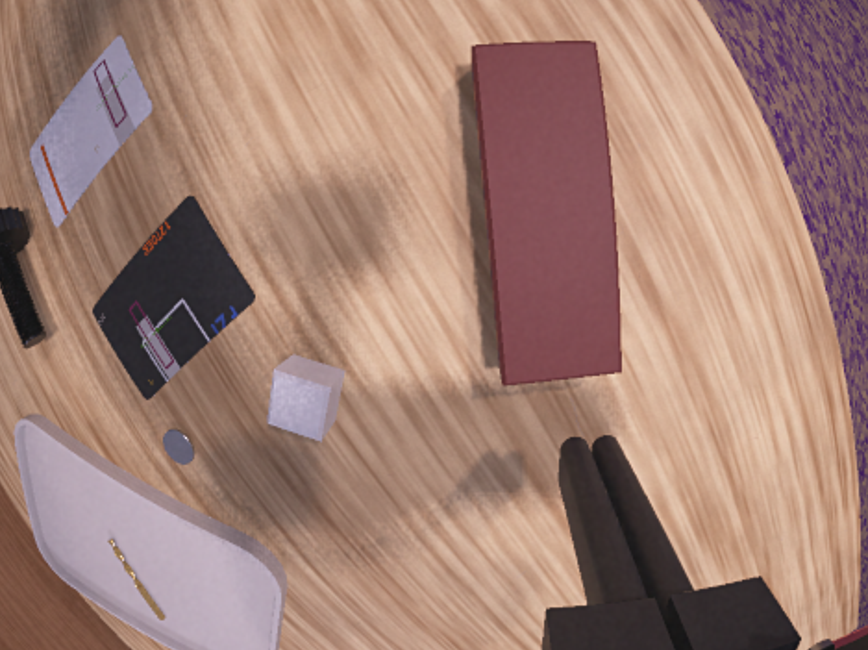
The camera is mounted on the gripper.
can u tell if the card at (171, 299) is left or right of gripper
Left.

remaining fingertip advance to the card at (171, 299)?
Roughly 4.4 cm.

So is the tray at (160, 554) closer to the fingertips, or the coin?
The coin.

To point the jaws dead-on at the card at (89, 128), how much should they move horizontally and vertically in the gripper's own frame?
21.8 cm left, 12.4 cm up.

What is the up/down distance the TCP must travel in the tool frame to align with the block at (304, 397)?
0.9 cm up.

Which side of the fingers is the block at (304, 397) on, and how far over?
9.4 cm left.

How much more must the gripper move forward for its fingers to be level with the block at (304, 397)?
Roughly 2.4 cm.

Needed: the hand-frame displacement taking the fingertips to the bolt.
27.3 cm left, 7.3 cm up, 2.0 cm forward.

